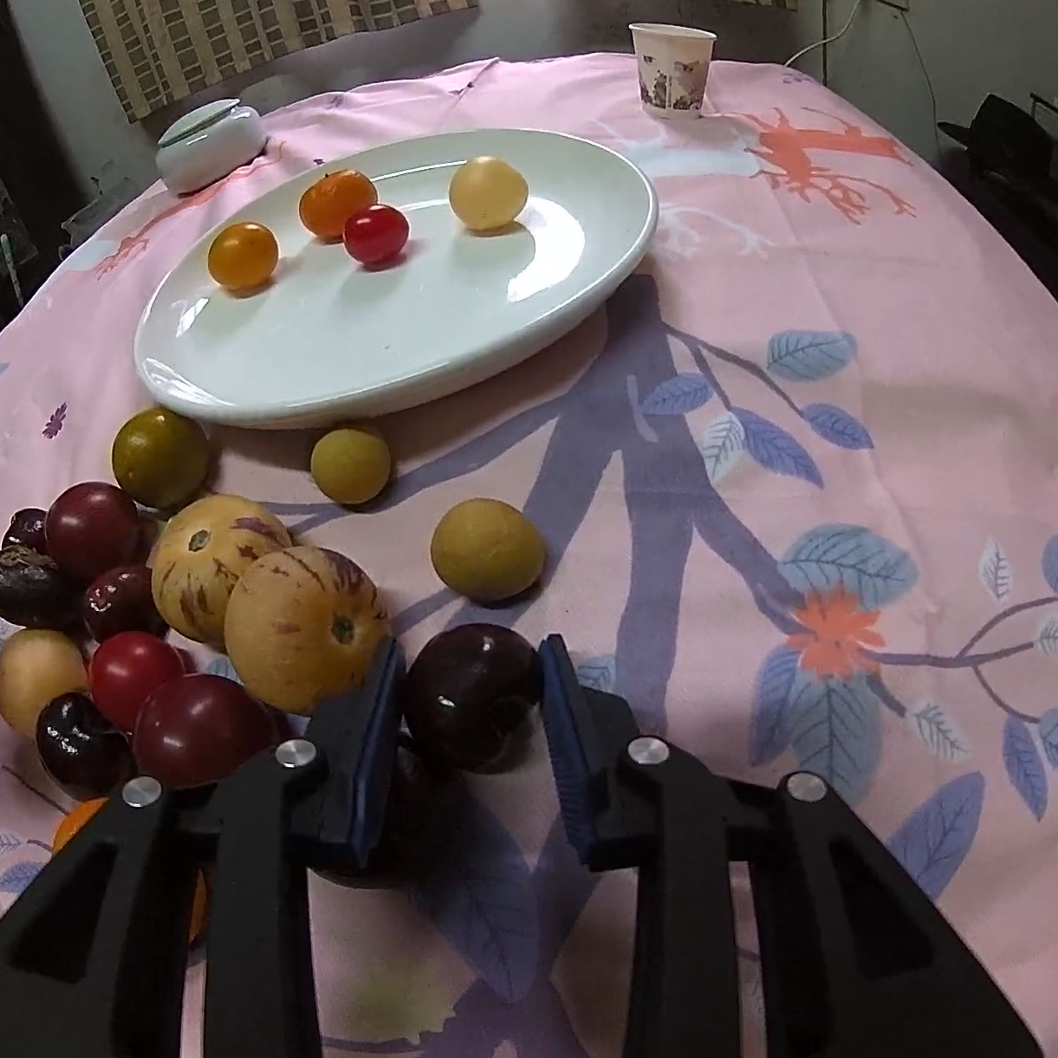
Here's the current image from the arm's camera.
Prompt: Any idea how wide the pale yellow fruit at [488, 551] is in centimetres? Just the number.
Response: 2.8

Prompt: Give me the depth of the red tomato at [132, 665]. [centimetres] Just the number.
Response: 12.6

Prompt: What depth does the camera see the pale yellow fruit at [488, 551] at in centimetres? Just the number.
Response: 13.2

